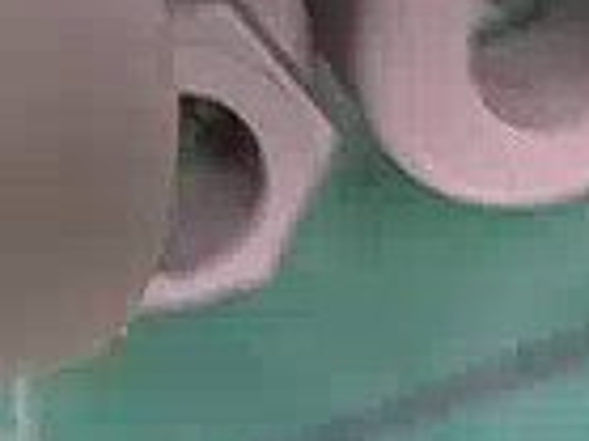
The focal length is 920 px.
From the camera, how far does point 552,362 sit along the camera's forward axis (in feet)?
0.72

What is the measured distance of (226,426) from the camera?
0.758 ft

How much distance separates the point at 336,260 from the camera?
0.27 meters

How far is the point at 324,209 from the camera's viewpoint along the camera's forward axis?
27.8 centimetres

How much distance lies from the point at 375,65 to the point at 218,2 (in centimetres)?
3.8

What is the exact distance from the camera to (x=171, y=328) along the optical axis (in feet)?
0.86

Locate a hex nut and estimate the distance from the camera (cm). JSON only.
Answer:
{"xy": [269, 175], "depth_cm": 21.9}

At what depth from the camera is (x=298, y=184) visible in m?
0.22

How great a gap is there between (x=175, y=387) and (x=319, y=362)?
0.04 m

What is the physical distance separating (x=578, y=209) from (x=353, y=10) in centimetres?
8.7

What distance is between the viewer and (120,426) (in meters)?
0.24

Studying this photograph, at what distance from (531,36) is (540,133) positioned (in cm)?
3.8

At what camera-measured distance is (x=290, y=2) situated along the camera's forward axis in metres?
0.22

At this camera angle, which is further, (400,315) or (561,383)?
(400,315)

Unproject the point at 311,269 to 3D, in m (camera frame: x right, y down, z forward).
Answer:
(0.004, 0.014, 0.266)

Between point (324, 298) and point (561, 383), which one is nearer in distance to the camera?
point (561, 383)

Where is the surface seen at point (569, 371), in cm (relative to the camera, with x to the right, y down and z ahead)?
(6.3, 3.5, 21.6)

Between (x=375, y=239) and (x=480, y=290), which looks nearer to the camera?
(x=480, y=290)
